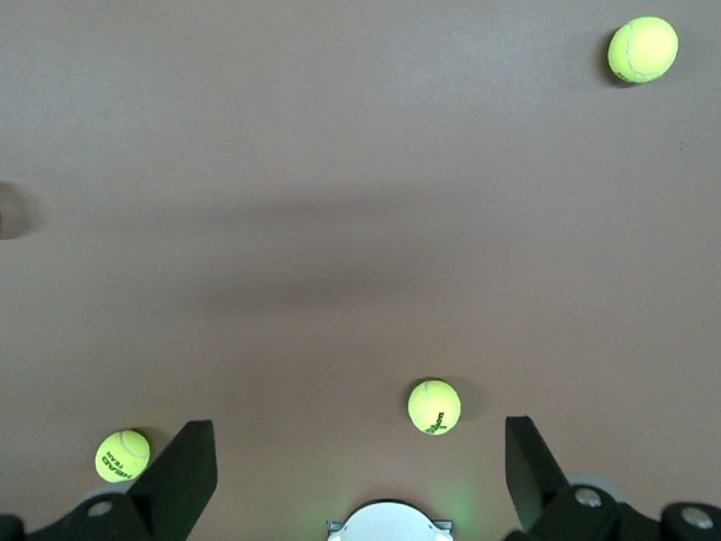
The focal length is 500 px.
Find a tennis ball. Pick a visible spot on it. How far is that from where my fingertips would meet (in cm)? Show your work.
Where the fingertips would meet: at (361, 425), depth ≈ 16.4 cm
Tennis ball: at (643, 45), depth ≈ 50.1 cm
Ahead = object depth - fingertip depth = 50.1 - 16.4 = 33.7 cm
Right of the fingertips ≈ 26.7 cm
Down from the fingertips ≈ -26.5 cm
Straight-line distance = √(ahead² + right² + down²) = √(33.7² + 26.7² + (-26.5)²) = 50.5 cm
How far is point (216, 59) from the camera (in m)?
0.577
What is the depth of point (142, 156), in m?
0.610
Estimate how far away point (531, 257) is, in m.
0.615
